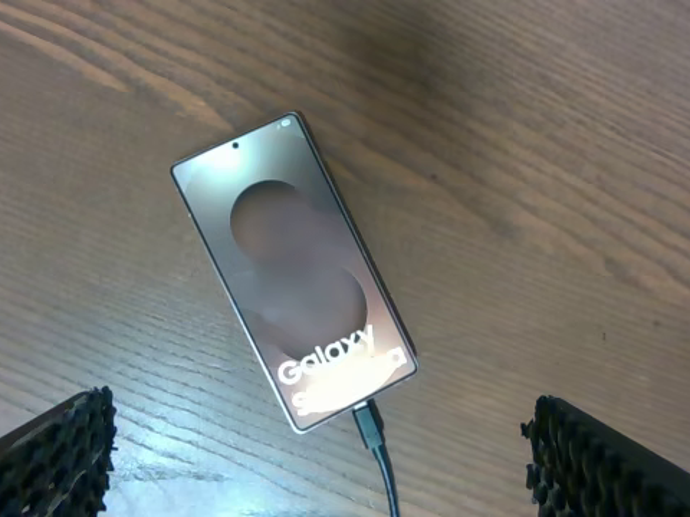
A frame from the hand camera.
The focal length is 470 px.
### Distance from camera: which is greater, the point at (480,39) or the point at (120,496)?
point at (480,39)

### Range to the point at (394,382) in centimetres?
26.3

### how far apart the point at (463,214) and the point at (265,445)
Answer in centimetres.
17.8

